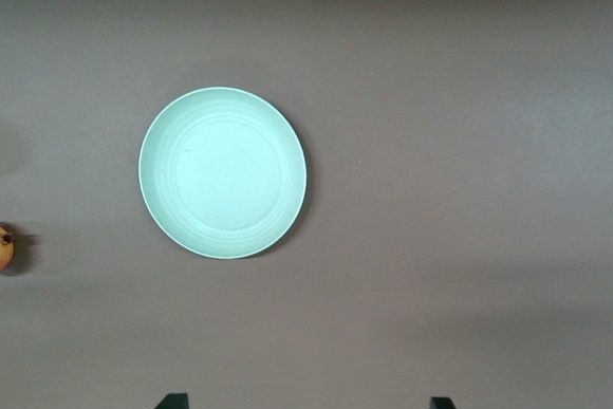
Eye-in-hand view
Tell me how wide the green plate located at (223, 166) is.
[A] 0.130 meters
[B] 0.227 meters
B
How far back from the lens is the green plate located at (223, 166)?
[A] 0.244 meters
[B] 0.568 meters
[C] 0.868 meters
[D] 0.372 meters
B
